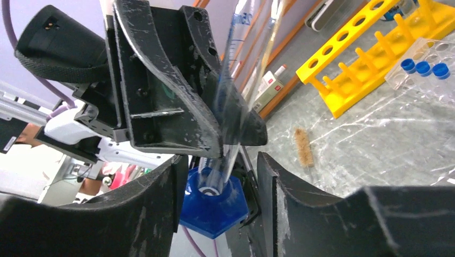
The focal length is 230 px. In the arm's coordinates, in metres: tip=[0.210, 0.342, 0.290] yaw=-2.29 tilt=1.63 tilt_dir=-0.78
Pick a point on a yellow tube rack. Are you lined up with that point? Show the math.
Yellow tube rack: pixel (430, 22)
Where the gripper would land if lowered straight down: (222, 156)
Offset right in the picture ≈ 0.192 m
Offset up in the picture ≈ 0.276 m
Picture right, in the arm's axes = (cos(yaw), sin(yaw)) = (cos(-2.29), sin(-2.29)) = (-0.659, -0.752)
Picture up, in the arm's axes = (-sin(yaw), cos(yaw)) = (0.752, -0.659)
Move = offset right · picture right + offset up · picture up = 0.192 · (-0.659, -0.752) + 0.276 · (0.752, -0.659) = (0.081, -0.326) m
New position = tip + move = (0.210, 0.342) + (0.081, -0.326) = (0.291, 0.016) m
Length of the move = √(0.081² + (-0.326)²) = 0.336 m
Lined up (within 0.02 m)? 0.336 ≥ 0.02, so no
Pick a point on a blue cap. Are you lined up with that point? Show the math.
Blue cap: pixel (441, 72)
Where the gripper would land if lowered straight down: (222, 156)
Offset right in the picture ≈ 0.144 m
Offset up in the picture ≈ 0.134 m
Picture right, in the arm's axes = (cos(yaw), sin(yaw)) = (cos(-2.29), sin(-2.29)) = (-0.659, -0.752)
Picture up, in the arm's axes = (-sin(yaw), cos(yaw)) = (0.752, -0.659)
Move = offset right · picture right + offset up · picture up = 0.144 · (-0.659, -0.752) + 0.134 · (0.752, -0.659) = (0.006, -0.197) m
New position = tip + move = (0.210, 0.342) + (0.006, -0.197) = (0.216, 0.145) m
Length of the move = √(0.006² + (-0.197)²) = 0.197 m
Lined up (within 0.02 m)? 0.197 ≥ 0.02, so no
